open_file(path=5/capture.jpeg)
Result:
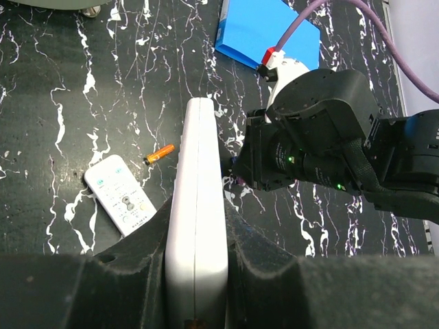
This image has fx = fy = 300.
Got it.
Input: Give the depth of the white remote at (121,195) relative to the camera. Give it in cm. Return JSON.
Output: {"value_cm": 34.6}
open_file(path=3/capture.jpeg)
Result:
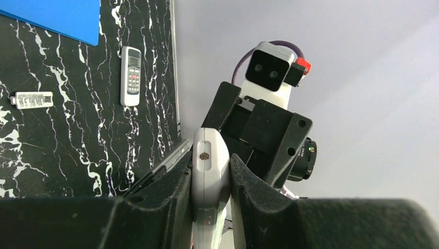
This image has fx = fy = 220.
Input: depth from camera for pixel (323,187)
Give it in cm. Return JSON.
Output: {"value_cm": 77.9}
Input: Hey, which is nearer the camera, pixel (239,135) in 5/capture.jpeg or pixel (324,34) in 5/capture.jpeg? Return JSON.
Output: {"value": "pixel (239,135) in 5/capture.jpeg"}
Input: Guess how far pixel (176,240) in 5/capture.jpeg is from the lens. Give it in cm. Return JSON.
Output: {"value_cm": 8.0}
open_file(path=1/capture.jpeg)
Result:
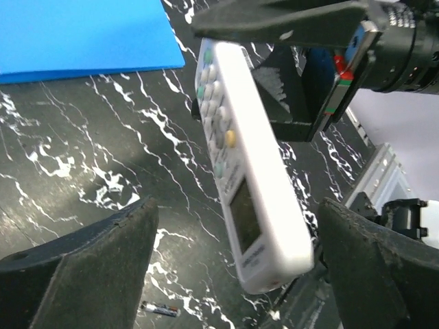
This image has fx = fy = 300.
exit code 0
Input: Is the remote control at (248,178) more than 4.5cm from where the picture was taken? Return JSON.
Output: {"value": true}
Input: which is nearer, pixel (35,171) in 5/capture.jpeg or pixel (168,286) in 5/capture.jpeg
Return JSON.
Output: {"value": "pixel (168,286) in 5/capture.jpeg"}
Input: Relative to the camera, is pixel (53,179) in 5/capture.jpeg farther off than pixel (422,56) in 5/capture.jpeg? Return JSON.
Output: {"value": false}
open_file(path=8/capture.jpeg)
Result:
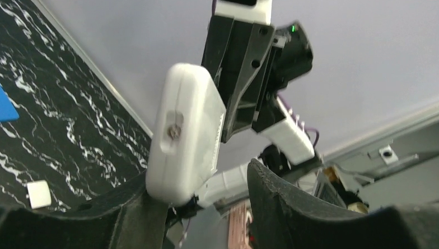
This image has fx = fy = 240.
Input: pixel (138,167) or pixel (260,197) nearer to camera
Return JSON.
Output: {"value": "pixel (260,197)"}
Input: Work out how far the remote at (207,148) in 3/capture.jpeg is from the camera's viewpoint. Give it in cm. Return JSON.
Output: {"value_cm": 11.9}
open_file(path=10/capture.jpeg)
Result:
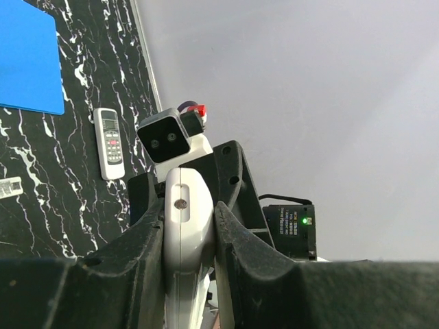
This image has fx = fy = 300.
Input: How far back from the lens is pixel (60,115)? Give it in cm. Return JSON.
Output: {"value_cm": 45.5}
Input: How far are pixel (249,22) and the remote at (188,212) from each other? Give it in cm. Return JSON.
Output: {"value_cm": 68.0}
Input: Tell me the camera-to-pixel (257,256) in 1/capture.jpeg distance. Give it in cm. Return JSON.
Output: {"value_cm": 10.5}
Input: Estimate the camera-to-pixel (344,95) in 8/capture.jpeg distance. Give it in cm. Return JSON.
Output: {"value_cm": 77.9}
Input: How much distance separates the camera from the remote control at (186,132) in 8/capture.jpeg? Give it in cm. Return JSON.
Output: {"value_cm": 9.0}
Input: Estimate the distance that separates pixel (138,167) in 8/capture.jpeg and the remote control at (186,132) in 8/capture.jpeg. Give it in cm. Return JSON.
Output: {"value_cm": 67.5}
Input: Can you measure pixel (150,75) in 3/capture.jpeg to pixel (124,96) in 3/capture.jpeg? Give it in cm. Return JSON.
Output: {"value_cm": 13.2}
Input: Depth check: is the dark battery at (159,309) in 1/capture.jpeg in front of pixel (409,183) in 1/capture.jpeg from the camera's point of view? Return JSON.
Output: {"value": true}
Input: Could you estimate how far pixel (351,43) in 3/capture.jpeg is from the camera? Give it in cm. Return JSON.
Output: {"value_cm": 60.4}
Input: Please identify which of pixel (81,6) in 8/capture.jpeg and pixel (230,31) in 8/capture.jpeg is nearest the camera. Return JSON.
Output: {"value": "pixel (230,31) in 8/capture.jpeg"}
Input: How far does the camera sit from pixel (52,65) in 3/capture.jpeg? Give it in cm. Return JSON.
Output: {"value_cm": 35.4}
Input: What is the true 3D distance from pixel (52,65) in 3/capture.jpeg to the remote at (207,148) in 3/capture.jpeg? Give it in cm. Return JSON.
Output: {"value_cm": 36.5}
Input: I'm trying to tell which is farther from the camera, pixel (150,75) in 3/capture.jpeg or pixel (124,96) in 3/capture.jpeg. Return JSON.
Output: {"value": "pixel (150,75) in 3/capture.jpeg"}
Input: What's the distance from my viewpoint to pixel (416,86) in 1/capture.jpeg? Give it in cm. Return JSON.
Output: {"value_cm": 19.4}
